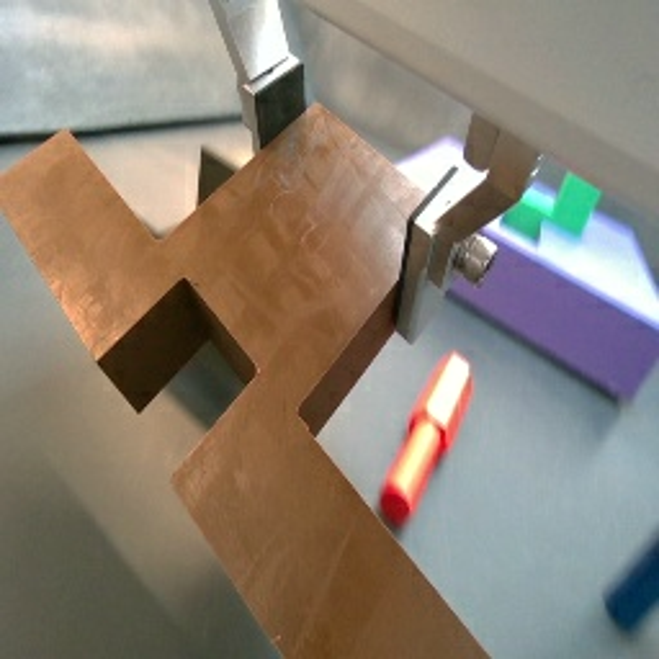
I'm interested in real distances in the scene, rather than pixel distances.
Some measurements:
dist pixel 158,73 to pixel 454,212 ... 0.419 m.
Euclidean distance pixel 371,222 to pixel 601,477 ... 0.211 m.
pixel 510,639 distance from lens ... 0.163 m.
sensor-to-pixel 384,436 distance ... 0.220 m.
